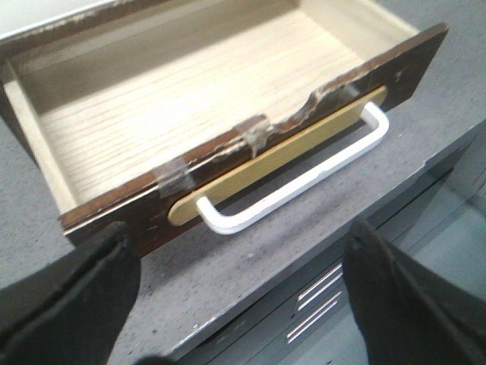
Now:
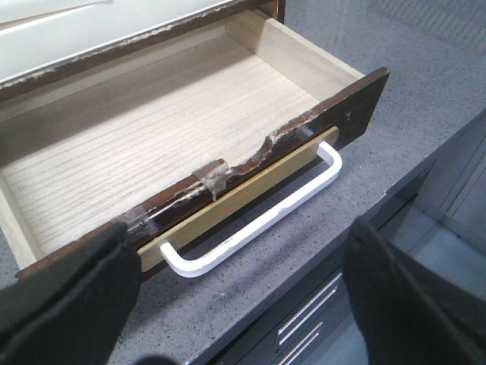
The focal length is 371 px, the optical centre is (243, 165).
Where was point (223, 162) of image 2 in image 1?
[265, 117]
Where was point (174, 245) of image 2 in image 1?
[211, 200]
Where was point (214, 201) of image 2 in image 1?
[253, 158]
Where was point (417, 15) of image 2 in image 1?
out of view
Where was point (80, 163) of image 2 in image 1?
[116, 115]
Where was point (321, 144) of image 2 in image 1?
[367, 105]
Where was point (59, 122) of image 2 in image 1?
[96, 72]
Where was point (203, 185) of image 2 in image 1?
[244, 140]
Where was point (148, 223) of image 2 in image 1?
[187, 176]
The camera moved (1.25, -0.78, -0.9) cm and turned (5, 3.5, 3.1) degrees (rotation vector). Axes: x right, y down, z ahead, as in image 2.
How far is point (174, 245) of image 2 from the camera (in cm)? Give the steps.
Match in image 1: (211, 200)
Lens distortion: small
Corrected for the turn = (211, 200) rotated by (-5, -3.5, -3.1) degrees = (190, 236)
Disparity in x = 190 - 174 = 16 px
Pixels from centre = 190 - 243 = -53 px
Depth = (focal length * move right - pixels from centre * move ahead) / disparity = (371 * 1.25 - (-53) * (-0.9)) / 16 = (463.75 - 47.7) / 16 = 416.05 / 16 = 26.0 cm
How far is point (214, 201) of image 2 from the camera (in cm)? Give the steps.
Match in image 1: (253, 158)
Lens distortion: small
Corrected for the turn = (253, 158) rotated by (-5, -3.5, -3.1) degrees = (231, 190)
Disparity in x = 231 - 214 = 17 px
Pixels from centre = 231 - 243 = -12 px
Depth = (focal length * move right - pixels from centre * move ahead) / disparity = (371 * 1.25 - (-12) * (-0.9)) / 17 = (463.75 - 10.8) / 17 = 452.95 / 17 = 26.6 cm
